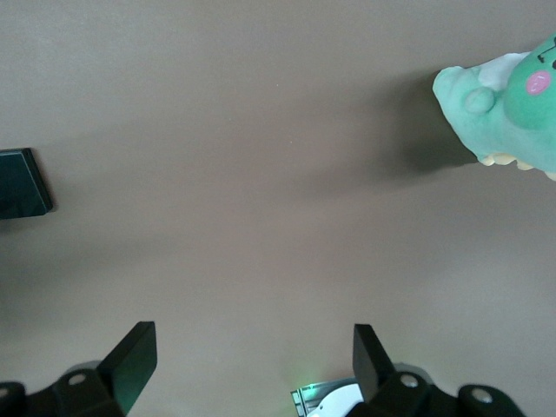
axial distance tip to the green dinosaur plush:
0.167 m
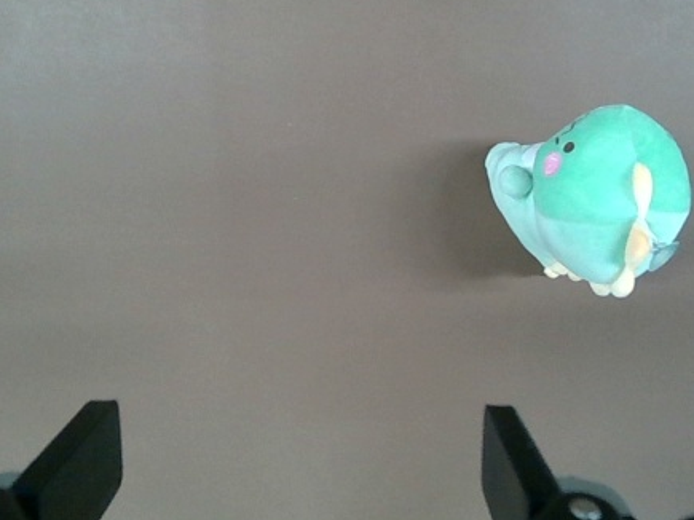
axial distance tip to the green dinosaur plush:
0.246 m
